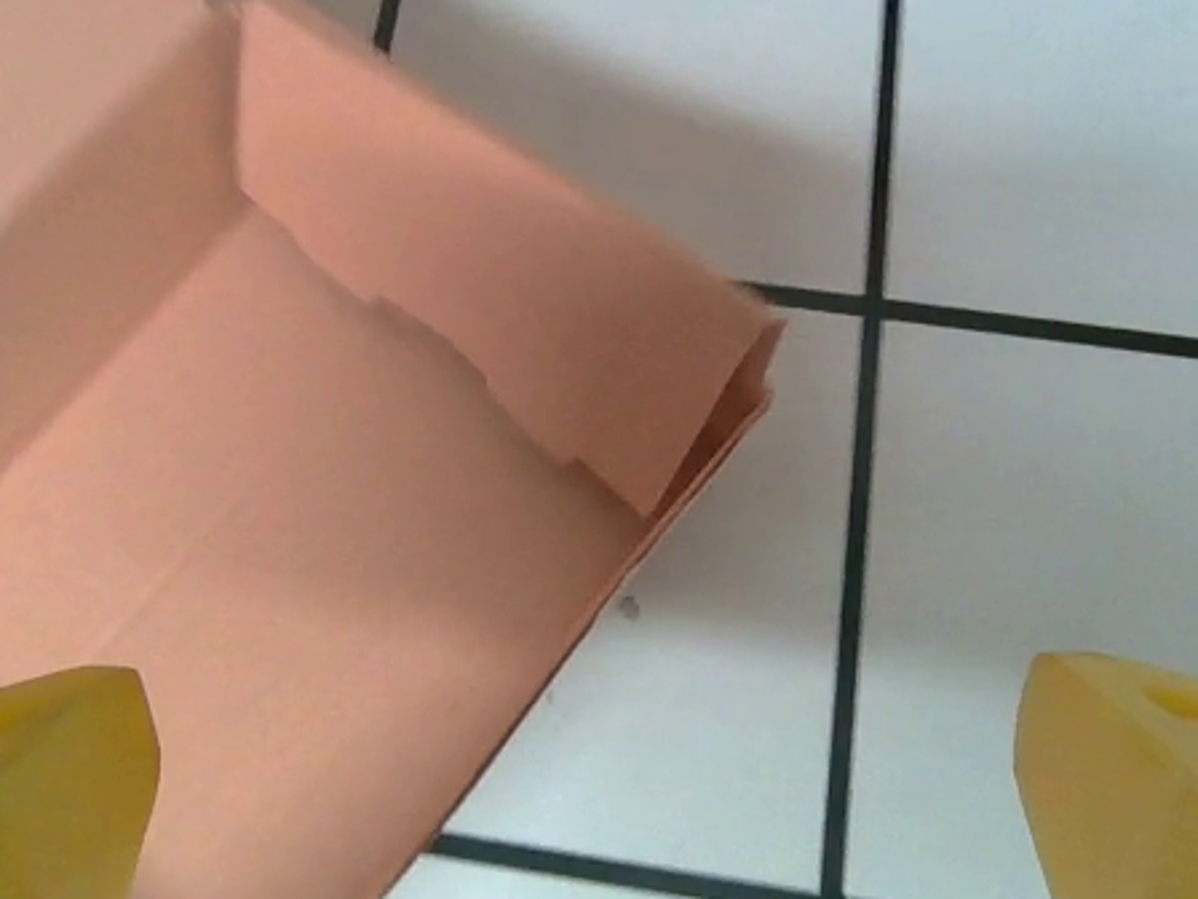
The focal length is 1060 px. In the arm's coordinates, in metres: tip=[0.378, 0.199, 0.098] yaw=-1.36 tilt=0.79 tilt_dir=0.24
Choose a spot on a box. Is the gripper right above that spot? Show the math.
Box: pixel (105, 343)
Where the gripper would land: (602, 705)
Error right in the picture ≈ -0.089 m
Error up in the picture ≈ 0.064 m
Picture right, in the arm's axes = (cos(yaw), sin(yaw)) = (cos(-1.36), sin(-1.36)) = (0.209, -0.978)
Picture up, in the arm's axes = (-sin(yaw), cos(yaw)) = (0.978, 0.209)
Move = error right × picture right + error up × picture up = -0.089 × (0.209, -0.978) + 0.064 × (0.978, 0.209) = (0.044, 0.100) m
New position = tip + move = (0.378, 0.199) + (0.044, 0.100) = (0.422, 0.299) m
Length of the move = √(0.044² + 0.100²) = 0.109 m
Lined up (within 0.02 m)? 0.109 ≥ 0.02, so no
